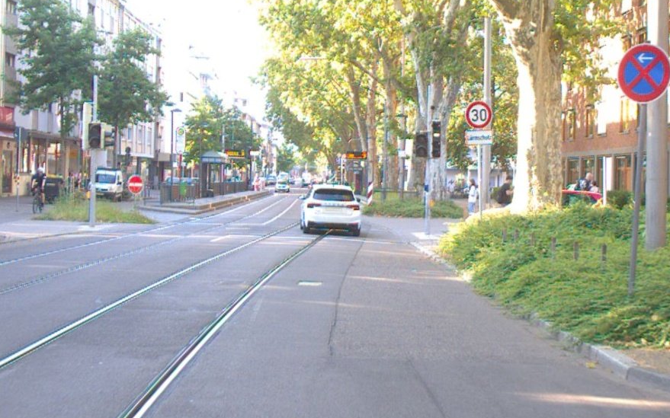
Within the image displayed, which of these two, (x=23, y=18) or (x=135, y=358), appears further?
(x=23, y=18)

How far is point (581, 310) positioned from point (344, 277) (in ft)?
24.2

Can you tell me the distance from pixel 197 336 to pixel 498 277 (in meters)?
7.59

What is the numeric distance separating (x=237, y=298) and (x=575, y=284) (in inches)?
182

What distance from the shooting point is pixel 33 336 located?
39.2 ft

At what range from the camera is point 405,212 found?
51.8m

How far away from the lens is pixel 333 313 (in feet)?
47.7

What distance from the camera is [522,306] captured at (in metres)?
15.7

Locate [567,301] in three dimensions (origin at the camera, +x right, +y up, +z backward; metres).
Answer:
(2.57, -0.98, -13.55)

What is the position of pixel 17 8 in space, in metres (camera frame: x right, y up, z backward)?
(-15.56, 9.38, -60.64)

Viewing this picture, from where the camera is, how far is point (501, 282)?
18.7 meters

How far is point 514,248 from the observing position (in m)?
20.0

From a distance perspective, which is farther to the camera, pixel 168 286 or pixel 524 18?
pixel 524 18

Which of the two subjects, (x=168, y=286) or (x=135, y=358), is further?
(x=168, y=286)

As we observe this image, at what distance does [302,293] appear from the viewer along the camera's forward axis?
55.7ft

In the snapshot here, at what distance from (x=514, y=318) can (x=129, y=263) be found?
9.16 metres

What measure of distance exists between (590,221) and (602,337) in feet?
35.6

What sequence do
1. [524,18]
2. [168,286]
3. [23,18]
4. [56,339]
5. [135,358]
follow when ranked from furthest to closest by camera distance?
1. [23,18]
2. [524,18]
3. [168,286]
4. [56,339]
5. [135,358]

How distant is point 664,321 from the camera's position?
1188 cm

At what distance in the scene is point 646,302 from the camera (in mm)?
12168

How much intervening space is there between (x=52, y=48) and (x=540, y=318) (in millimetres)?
48266

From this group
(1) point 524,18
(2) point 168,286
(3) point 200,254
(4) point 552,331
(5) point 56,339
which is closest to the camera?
(5) point 56,339

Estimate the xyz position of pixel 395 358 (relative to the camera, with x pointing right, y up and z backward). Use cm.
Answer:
(54, -128, -1106)
